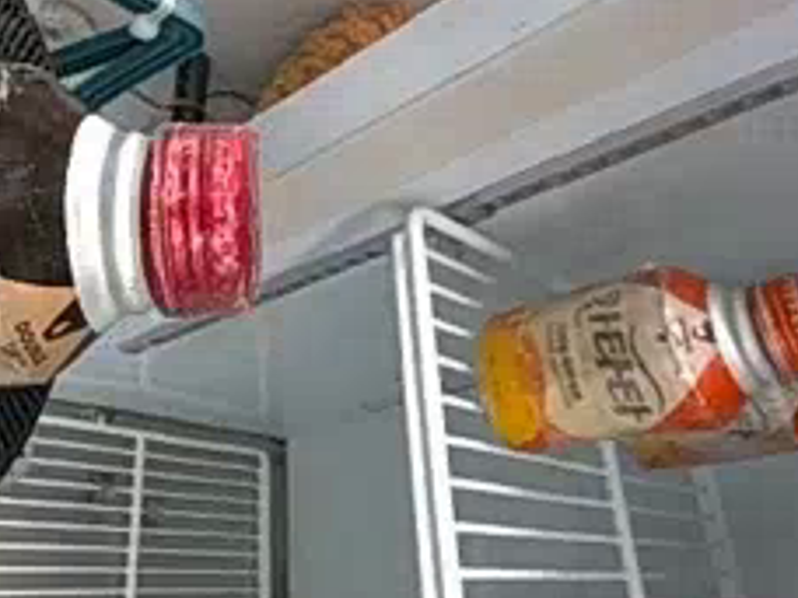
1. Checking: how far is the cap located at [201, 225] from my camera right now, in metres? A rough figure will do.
0.15 m
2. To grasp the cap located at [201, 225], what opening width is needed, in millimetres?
22 mm
